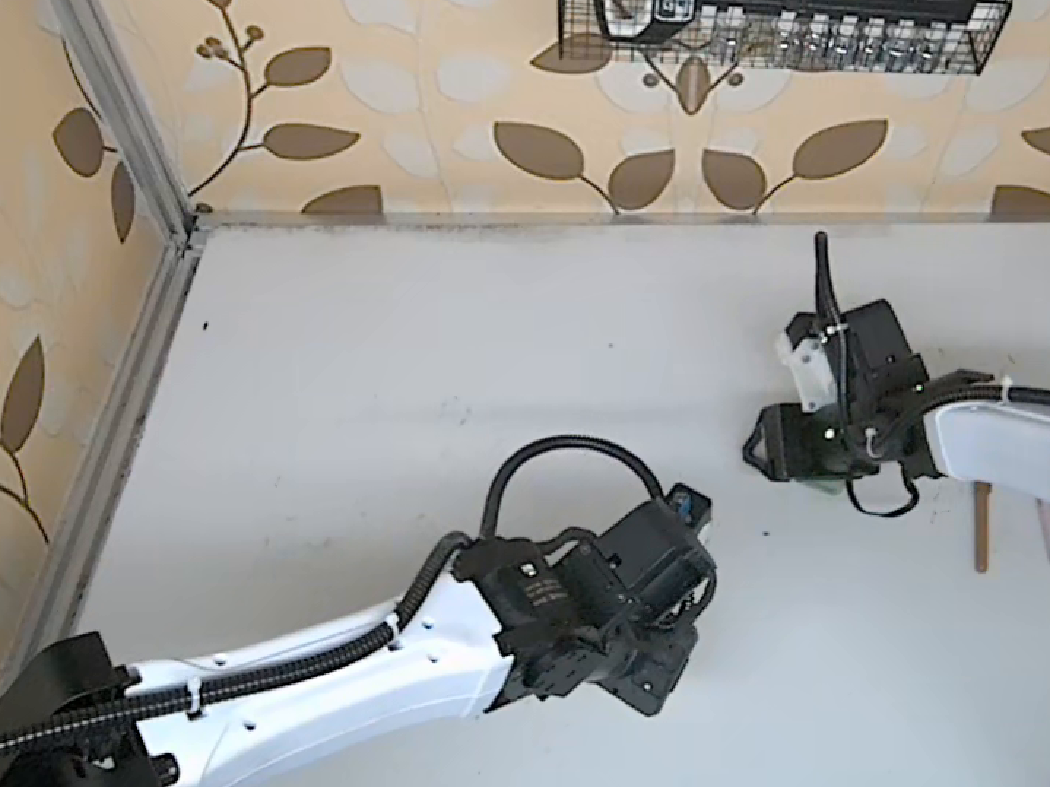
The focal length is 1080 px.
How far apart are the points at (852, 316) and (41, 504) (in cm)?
75.4
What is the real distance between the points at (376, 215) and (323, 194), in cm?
6.3
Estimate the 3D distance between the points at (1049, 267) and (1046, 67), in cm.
23.3
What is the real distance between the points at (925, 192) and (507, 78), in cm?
49.4
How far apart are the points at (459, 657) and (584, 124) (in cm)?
73.3
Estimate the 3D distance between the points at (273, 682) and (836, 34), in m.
0.67
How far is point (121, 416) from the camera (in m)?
1.12
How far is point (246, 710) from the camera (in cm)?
46.4
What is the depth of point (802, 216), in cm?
125.4
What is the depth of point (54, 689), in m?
0.44
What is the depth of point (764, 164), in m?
1.21
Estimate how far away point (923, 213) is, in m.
1.26
